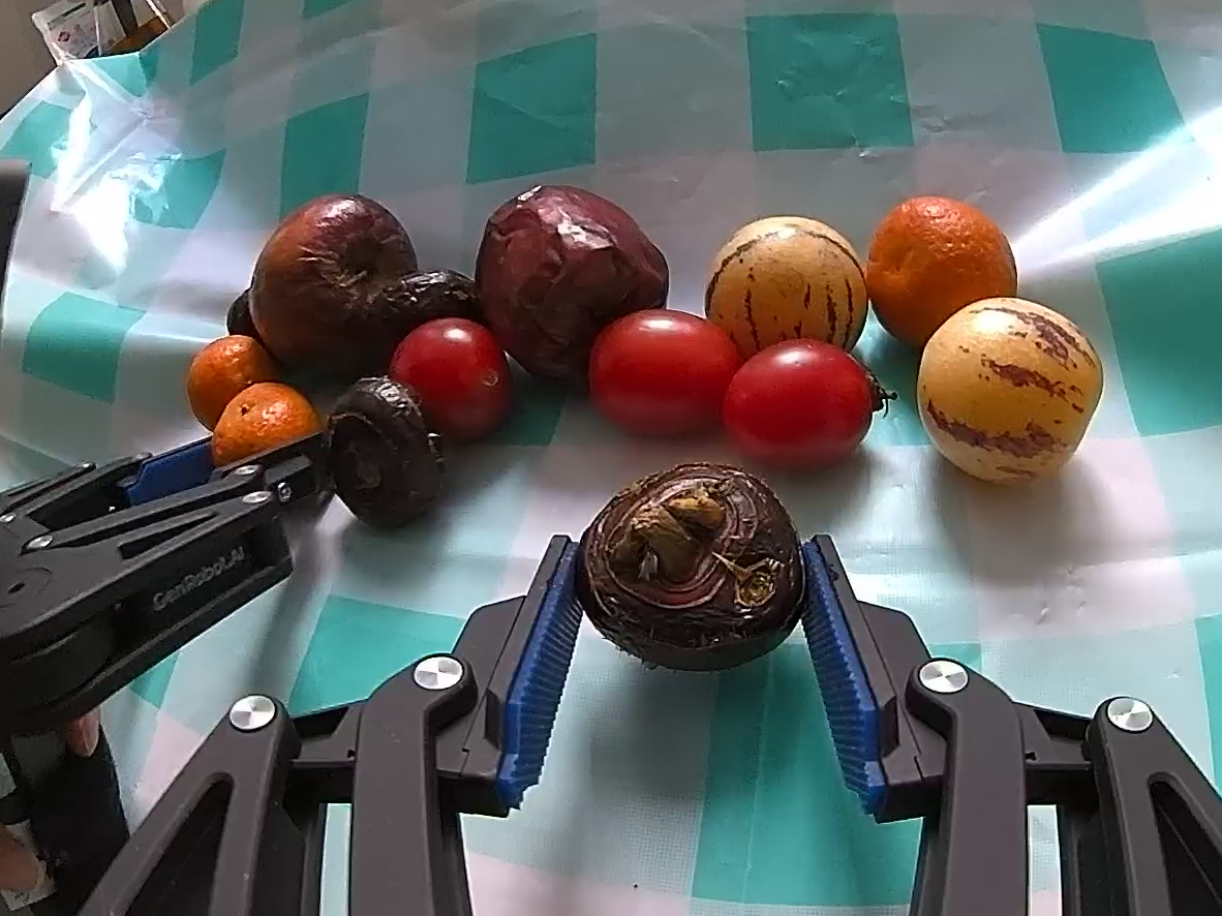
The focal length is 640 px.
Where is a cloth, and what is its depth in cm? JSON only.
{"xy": [894, 902], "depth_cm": 8.7}
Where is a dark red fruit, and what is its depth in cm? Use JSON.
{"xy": [569, 286], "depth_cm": 16.1}
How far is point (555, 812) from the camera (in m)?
0.11
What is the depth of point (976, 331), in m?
0.13
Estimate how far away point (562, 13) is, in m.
0.22
